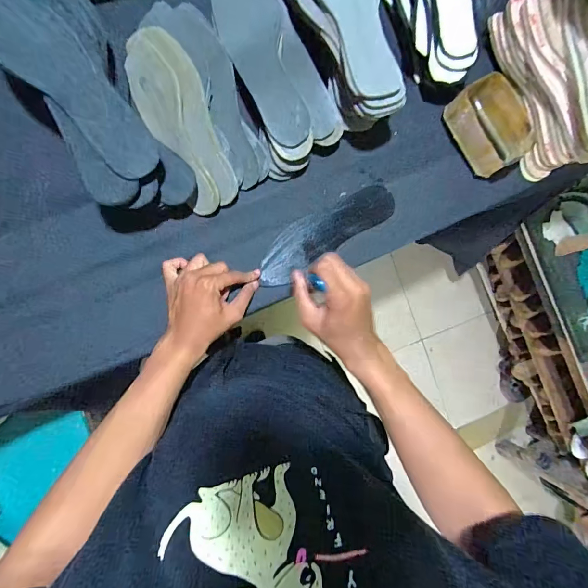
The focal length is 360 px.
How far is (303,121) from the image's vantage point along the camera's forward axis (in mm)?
461

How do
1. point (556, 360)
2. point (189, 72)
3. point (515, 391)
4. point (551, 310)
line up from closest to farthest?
point (189, 72) → point (551, 310) → point (556, 360) → point (515, 391)

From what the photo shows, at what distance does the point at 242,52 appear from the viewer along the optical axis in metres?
0.470

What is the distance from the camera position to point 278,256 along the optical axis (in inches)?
20.50

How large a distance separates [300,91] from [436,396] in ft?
4.654

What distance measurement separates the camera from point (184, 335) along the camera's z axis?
44.9 cm

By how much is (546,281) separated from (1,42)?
111.2 cm

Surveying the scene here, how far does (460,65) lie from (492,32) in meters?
0.131

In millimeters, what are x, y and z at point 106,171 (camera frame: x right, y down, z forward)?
(-205, -134, 391)

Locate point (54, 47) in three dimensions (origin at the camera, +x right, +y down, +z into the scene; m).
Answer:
(-0.252, -0.259, 0.376)

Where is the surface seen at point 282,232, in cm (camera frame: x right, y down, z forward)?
(-1.7, -9.1, 52.4)

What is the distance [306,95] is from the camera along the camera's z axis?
46.5cm

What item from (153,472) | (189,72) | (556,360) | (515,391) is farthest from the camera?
(515,391)

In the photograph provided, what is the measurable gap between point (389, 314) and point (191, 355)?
1204 millimetres

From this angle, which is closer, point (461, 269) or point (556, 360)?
point (556, 360)

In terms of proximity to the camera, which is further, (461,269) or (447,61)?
(461,269)

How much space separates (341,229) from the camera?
0.541 metres

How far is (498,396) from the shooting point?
1505 millimetres

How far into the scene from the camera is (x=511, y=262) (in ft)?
3.611

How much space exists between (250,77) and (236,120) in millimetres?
56

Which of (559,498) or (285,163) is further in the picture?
(559,498)

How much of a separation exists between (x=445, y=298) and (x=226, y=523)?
1.424m

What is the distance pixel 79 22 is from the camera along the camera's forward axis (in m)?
0.391
